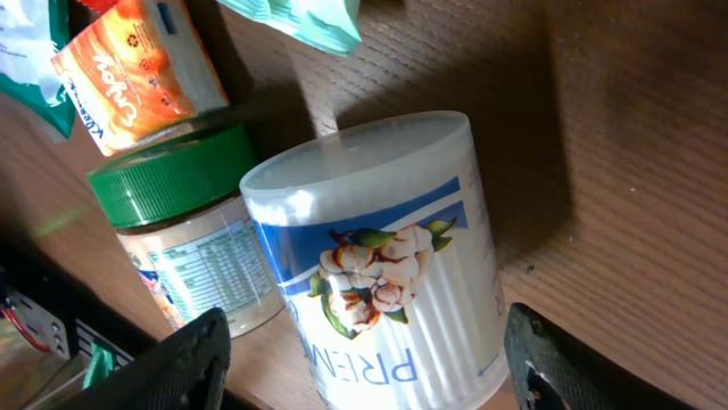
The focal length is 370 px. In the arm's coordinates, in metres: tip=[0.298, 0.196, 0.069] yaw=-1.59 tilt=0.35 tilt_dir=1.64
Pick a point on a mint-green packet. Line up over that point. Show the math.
Mint-green packet: at (34, 33)
Going straight down, the gripper lands at: (372, 313)
Gap right in the picture ≈ -0.194 m
Gap up in the picture ≈ 0.068 m
Picture right, in the arm's axes = (cos(yaw), sin(yaw)) = (cos(-1.59), sin(-1.59)) = (-0.019, -1.000)
Picture up, in the arm's axes = (-sin(yaw), cos(yaw)) = (1.000, -0.019)
Move = gap right · picture right + gap up · picture up = -0.194 · (-0.019, -1.000) + 0.068 · (1.000, -0.019) = (0.072, 0.193) m
Target = tip + move = (0.298, 0.196) + (0.072, 0.193) = (0.370, 0.389) m
Distance to move = √(0.072² + 0.193²) = 0.206 m
Lined up before moving (within 0.02 m)? 0.206 ≥ 0.02, so no
